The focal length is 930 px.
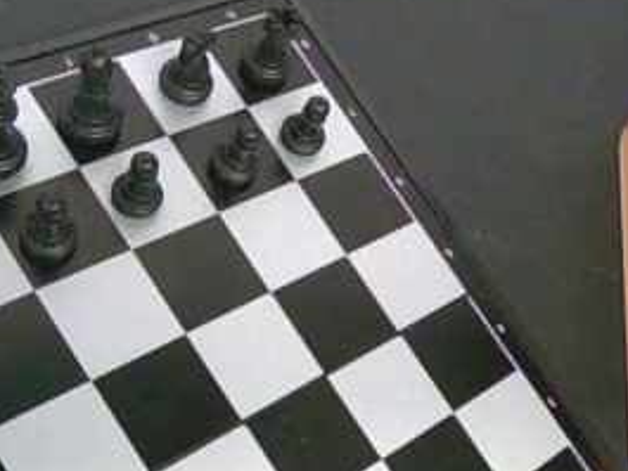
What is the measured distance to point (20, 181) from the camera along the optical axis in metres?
0.30

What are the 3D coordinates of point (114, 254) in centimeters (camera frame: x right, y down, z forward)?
(-5.9, 0.7, 29.4)

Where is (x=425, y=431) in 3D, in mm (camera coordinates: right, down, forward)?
(36, 64, 295)

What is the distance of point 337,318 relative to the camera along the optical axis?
0.31 m

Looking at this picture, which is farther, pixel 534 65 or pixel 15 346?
pixel 534 65

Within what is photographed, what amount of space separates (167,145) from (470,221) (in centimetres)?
11.8

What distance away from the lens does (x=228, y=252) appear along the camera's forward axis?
30.6 centimetres

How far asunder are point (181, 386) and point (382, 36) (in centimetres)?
18.1

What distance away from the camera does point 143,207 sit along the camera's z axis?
0.30 meters

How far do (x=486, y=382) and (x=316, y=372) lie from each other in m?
0.06

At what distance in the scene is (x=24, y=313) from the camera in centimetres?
27.7

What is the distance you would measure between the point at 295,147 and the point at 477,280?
0.08 metres

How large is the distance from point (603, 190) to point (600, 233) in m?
0.02

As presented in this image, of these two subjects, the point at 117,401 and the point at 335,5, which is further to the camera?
the point at 335,5

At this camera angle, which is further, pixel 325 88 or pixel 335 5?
pixel 335 5

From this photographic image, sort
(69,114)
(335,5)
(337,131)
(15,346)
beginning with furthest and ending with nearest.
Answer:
(335,5) > (337,131) > (69,114) > (15,346)

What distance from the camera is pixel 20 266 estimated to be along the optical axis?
28.3cm

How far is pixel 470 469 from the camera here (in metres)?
0.29

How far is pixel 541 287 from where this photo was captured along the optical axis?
35.6 cm

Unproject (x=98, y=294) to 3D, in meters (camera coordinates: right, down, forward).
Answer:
(-0.063, 0.018, 0.286)

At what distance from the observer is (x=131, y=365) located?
0.914 ft

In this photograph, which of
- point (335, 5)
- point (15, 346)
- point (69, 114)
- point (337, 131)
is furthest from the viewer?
point (335, 5)

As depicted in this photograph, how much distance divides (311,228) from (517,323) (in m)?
0.08
